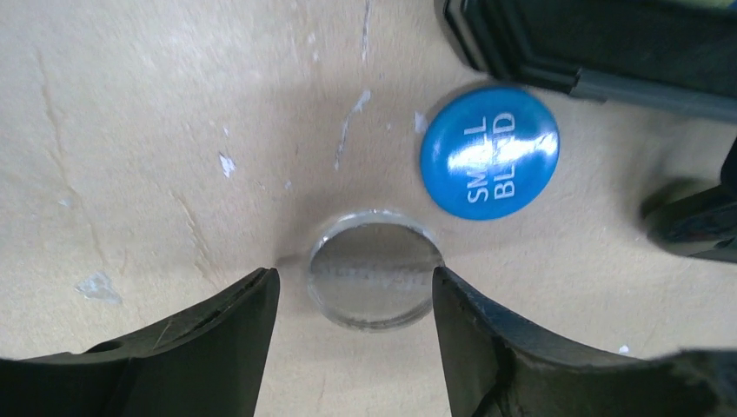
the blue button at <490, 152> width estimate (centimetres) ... 5
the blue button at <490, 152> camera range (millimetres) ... 132
